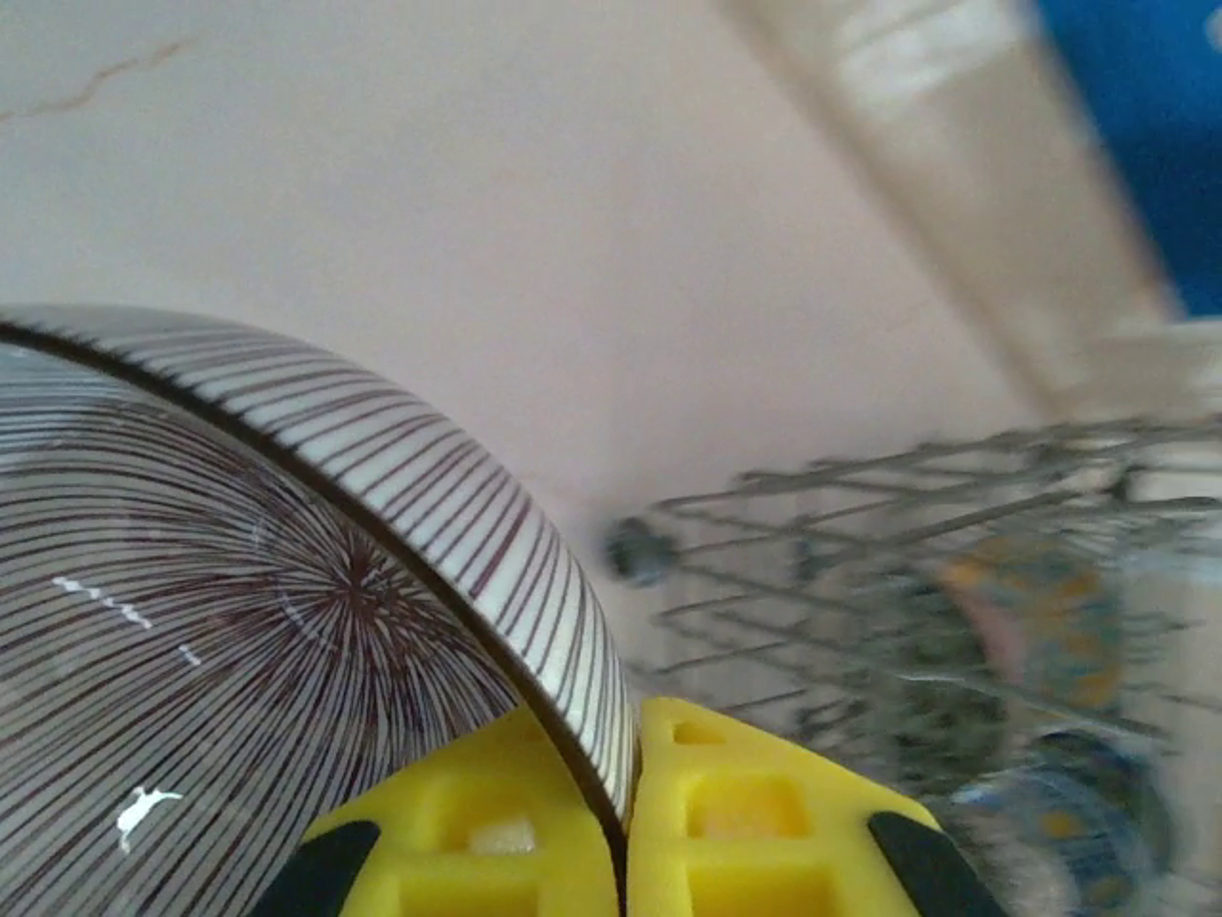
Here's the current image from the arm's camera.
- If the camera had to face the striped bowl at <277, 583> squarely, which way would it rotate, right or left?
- Left
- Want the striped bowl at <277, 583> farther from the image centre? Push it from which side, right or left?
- Right
